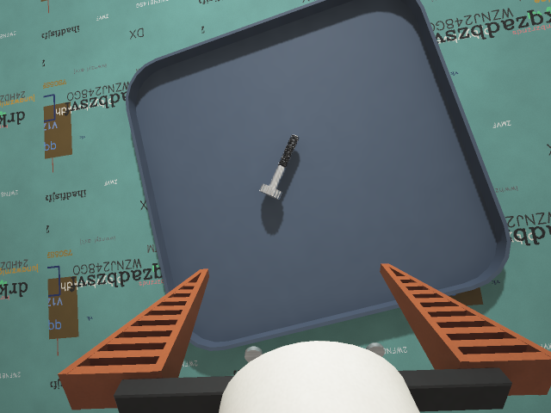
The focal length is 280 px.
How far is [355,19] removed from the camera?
255 mm

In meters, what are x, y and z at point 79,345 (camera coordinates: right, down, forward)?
(-0.184, 0.131, 0.262)

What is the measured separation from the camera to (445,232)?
0.747ft

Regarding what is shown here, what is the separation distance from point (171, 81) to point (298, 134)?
0.137 meters

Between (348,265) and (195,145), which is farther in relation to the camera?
(195,145)

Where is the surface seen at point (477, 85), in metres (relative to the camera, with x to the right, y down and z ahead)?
(0.173, -0.103, 0.238)

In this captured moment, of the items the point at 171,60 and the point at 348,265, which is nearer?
the point at 348,265

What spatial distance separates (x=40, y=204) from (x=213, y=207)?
0.182 meters

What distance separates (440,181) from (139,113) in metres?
0.283

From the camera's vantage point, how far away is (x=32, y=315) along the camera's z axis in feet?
0.890

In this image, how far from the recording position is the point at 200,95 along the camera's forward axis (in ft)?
0.877

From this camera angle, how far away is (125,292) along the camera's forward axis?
0.858 feet

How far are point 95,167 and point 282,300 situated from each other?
0.734 ft

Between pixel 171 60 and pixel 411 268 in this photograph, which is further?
pixel 171 60

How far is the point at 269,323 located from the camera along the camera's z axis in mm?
239

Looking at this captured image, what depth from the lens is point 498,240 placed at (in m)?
0.220

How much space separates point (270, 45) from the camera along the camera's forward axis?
26.3 cm
